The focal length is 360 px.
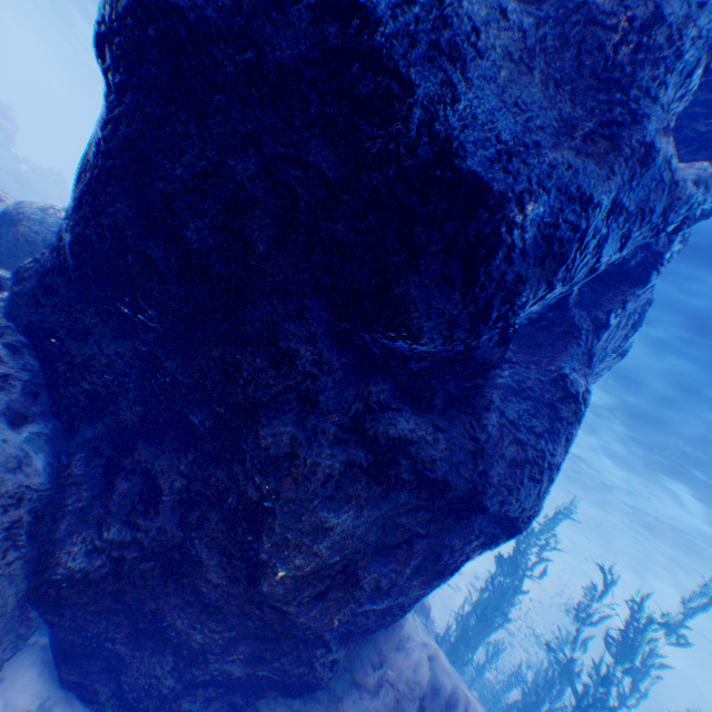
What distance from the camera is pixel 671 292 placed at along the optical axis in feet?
30.0

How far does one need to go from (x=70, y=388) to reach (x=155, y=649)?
9.95 ft

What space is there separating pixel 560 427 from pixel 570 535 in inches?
1636

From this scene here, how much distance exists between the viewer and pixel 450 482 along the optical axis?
3455mm

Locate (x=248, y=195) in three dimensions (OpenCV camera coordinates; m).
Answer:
(-0.86, -1.29, 2.85)

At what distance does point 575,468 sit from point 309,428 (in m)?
24.6

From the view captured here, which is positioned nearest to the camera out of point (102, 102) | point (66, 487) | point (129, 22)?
point (129, 22)

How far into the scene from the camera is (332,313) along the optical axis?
10.6 ft

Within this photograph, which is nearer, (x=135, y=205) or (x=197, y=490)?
(x=135, y=205)

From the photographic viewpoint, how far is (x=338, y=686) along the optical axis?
14.5 ft

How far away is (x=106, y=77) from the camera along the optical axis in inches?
110

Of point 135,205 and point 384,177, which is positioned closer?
point 384,177

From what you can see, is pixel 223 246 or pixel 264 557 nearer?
pixel 223 246

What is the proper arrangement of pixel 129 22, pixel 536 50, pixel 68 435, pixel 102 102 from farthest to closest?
pixel 102 102 > pixel 68 435 > pixel 536 50 > pixel 129 22

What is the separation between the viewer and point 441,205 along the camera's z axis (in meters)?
2.71

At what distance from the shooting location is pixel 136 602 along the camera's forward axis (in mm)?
3758

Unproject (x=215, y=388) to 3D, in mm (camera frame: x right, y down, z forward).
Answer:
(-1334, 311, 3375)

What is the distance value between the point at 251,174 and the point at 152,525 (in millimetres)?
3520

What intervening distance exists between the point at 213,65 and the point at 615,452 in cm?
2110

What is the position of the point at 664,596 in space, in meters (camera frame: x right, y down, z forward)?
(24.78, 19.33, 28.58)

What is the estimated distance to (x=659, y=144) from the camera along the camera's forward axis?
10.6 feet

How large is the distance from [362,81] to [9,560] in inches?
193

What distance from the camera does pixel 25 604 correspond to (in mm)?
3859
